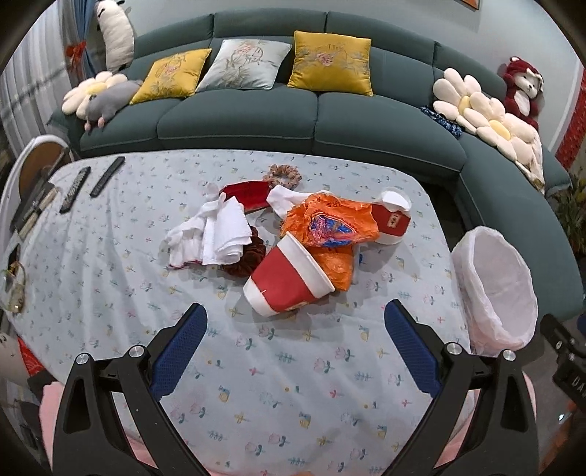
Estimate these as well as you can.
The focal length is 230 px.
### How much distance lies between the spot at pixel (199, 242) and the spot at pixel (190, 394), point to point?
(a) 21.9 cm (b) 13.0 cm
a

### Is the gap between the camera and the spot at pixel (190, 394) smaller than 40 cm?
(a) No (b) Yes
b

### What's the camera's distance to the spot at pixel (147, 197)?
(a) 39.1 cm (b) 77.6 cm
a

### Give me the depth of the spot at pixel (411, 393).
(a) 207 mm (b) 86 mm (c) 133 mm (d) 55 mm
a

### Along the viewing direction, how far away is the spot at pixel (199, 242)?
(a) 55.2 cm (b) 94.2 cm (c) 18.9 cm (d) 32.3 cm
d

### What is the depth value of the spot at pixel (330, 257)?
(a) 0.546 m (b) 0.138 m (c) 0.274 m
c

